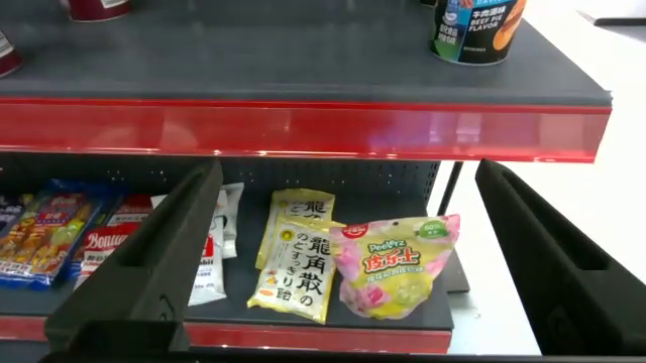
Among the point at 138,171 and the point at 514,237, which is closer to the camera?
the point at 514,237

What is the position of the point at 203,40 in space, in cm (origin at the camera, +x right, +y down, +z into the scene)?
(-11.2, -13.2, 30.6)

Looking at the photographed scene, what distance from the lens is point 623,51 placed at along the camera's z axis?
198.2 centimetres

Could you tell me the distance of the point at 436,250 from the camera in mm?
464

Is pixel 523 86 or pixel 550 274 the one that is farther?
pixel 523 86

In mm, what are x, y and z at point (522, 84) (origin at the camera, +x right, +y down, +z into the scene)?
(141, -71, 237)

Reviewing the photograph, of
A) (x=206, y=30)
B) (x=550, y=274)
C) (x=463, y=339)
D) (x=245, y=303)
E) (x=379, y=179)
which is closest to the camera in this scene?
(x=550, y=274)

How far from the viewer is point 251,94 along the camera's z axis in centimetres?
22.8

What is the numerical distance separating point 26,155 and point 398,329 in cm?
80.6

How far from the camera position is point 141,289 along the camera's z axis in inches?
2.91

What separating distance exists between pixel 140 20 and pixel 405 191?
55.1 cm

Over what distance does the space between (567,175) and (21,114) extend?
1668 millimetres

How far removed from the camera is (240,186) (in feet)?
2.33

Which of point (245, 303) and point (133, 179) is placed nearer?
point (245, 303)

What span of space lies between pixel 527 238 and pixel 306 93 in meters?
0.17

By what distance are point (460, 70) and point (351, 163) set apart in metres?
0.42

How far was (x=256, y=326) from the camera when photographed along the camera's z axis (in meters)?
0.54

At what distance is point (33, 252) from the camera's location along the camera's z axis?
0.60 metres

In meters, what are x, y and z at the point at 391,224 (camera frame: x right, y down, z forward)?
(0.087, 0.054, 0.434)

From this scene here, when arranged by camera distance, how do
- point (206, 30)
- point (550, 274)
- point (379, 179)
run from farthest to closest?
point (379, 179)
point (206, 30)
point (550, 274)

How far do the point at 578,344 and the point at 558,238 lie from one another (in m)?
0.03

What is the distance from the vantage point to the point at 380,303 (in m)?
0.51

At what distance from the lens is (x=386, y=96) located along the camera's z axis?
0.23 metres
